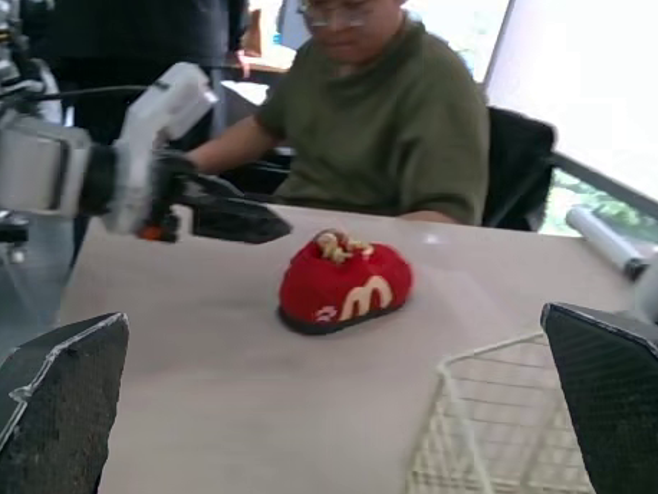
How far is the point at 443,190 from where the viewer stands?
2.913 ft

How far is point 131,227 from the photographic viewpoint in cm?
38.4

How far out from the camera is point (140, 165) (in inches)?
14.69

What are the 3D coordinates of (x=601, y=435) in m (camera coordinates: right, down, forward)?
(0.041, 0.028, 0.085)

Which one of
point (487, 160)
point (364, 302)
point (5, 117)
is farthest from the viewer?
point (487, 160)

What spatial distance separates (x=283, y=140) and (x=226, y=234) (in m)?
0.69

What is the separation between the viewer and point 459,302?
549 millimetres

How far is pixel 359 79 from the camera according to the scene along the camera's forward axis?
93.0 centimetres

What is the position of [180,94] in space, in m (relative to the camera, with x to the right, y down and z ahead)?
(-0.103, -0.105, 0.384)

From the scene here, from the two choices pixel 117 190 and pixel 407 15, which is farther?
pixel 407 15

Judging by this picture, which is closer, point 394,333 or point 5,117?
point 5,117

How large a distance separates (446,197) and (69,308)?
24.24 inches

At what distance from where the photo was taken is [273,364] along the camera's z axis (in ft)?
1.36

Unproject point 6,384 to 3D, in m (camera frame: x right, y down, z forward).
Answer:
(-0.040, 0.017, 0.066)

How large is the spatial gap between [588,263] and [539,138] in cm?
33.9

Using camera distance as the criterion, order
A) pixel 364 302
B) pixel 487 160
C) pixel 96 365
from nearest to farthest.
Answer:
pixel 96 365, pixel 364 302, pixel 487 160

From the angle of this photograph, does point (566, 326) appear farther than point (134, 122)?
No

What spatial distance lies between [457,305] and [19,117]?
0.40 meters

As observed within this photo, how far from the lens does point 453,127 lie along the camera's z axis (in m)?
0.89

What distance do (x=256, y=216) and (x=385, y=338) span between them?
0.496ft

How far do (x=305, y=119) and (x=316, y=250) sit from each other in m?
0.57

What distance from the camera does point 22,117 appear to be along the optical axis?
0.35 m

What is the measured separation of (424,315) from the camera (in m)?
0.52
